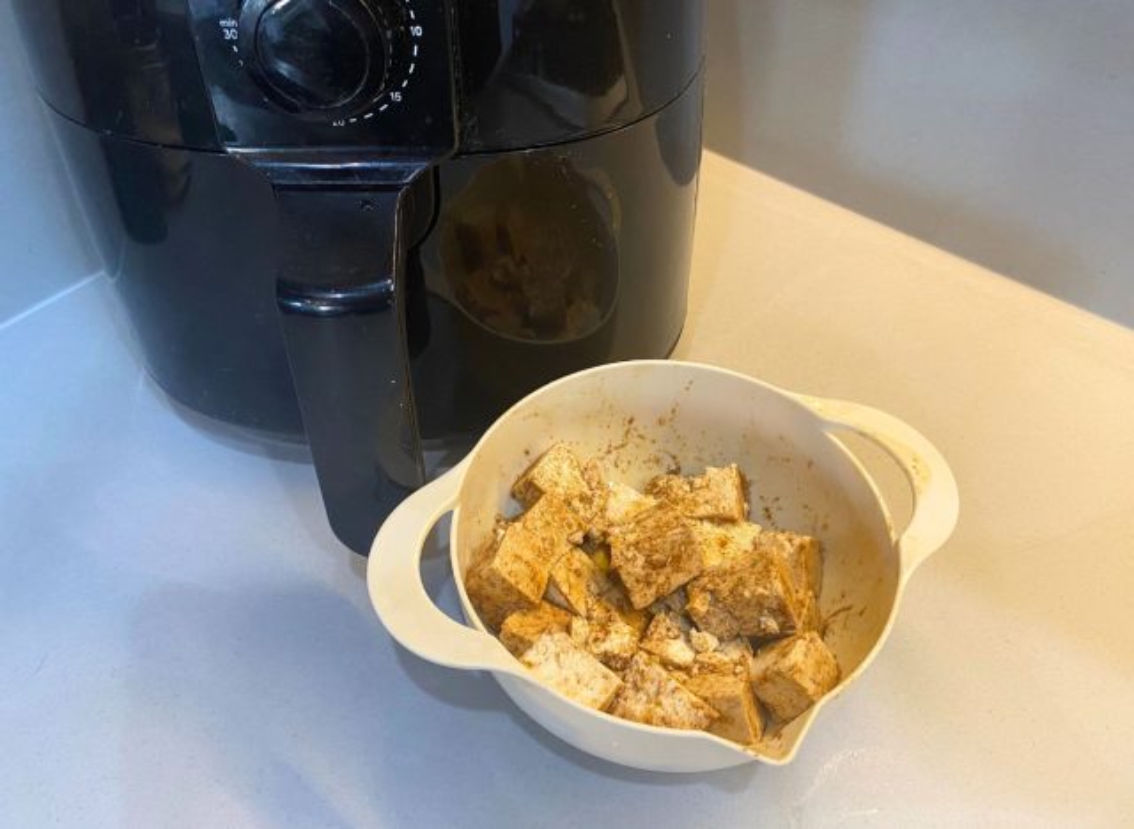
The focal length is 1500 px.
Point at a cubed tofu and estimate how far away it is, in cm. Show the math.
Position in the image: (745, 599)
Endpoints: (690, 599), (796, 599)
Size in the image = 796 - 690 = 106 px
Actual size ≈ 3.9 cm
Distance from the camera = focal length · actual size / size in the image = 1500 · 3.9 / 106 = 55.2 cm
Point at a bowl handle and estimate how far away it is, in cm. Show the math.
Position in the image: (411, 592)
Endpoints: (401, 503), (450, 666)
Size in the image = √((450 - 401)² + (666 - 503)²) = 170 px
Actual size ≈ 5.6 cm
Distance from the camera = focal length · actual size / size in the image = 1500 · 5.6 / 170 = 49.4 cm
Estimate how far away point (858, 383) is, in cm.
68.8
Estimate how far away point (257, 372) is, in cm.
59.5
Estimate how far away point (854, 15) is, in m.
0.73
